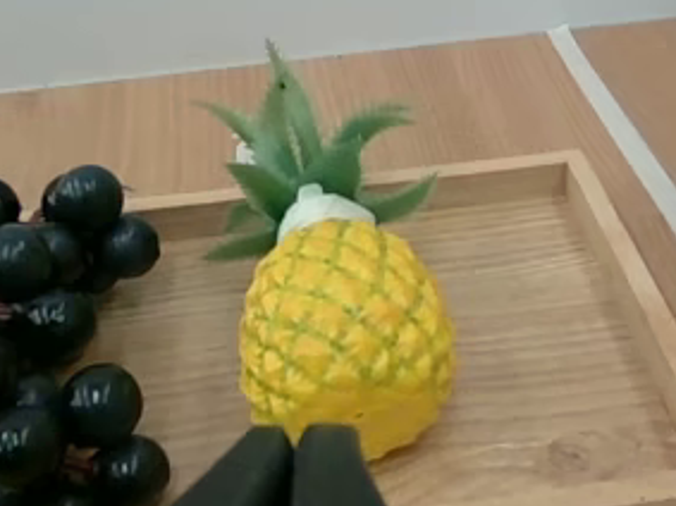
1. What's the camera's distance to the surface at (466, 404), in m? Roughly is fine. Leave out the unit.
0.27
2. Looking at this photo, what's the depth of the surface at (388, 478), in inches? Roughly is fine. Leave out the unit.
10
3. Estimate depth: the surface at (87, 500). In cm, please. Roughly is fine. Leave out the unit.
24
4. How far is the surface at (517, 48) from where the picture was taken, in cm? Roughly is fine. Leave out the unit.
47
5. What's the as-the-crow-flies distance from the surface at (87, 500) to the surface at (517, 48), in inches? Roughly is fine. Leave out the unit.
13
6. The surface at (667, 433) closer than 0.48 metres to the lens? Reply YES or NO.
YES
